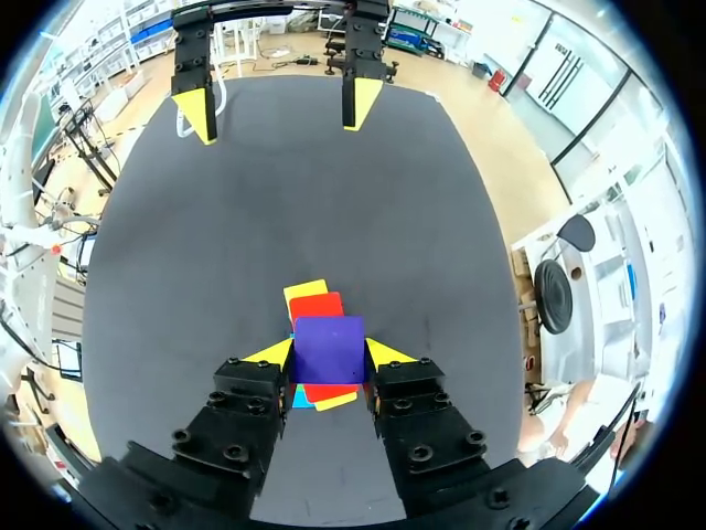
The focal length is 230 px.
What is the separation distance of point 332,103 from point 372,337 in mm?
406

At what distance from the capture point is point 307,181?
0.301 meters

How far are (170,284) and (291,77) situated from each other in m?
0.474

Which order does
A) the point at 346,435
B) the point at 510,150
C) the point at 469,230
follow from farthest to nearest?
the point at 510,150 → the point at 469,230 → the point at 346,435

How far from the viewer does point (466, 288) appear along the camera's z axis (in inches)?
11.03

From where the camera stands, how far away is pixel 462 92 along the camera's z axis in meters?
2.082

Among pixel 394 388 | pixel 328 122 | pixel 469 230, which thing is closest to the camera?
pixel 394 388

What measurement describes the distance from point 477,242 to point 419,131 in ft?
0.772

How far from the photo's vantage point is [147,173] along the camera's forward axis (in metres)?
0.272

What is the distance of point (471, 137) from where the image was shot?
166.9 cm

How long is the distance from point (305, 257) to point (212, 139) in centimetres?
17.2

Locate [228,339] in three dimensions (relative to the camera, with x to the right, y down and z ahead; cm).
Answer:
(-11.6, 8.8, 21.9)

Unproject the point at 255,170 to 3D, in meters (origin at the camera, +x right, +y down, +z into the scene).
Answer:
(-0.115, -0.121, 0.296)

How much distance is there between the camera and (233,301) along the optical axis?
9.22 inches

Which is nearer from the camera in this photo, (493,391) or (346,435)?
(346,435)

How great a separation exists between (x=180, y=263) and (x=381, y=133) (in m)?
0.369

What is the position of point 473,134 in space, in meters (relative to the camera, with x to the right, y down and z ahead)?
(1.279, -1.157, 1.701)

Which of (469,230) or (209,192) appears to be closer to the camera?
(209,192)

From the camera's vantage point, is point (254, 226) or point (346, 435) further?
point (254, 226)

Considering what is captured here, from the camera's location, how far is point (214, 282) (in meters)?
0.238

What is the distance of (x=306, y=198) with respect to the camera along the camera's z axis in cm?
29.2

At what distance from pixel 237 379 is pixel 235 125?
0.398m

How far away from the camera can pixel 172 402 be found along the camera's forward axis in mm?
178
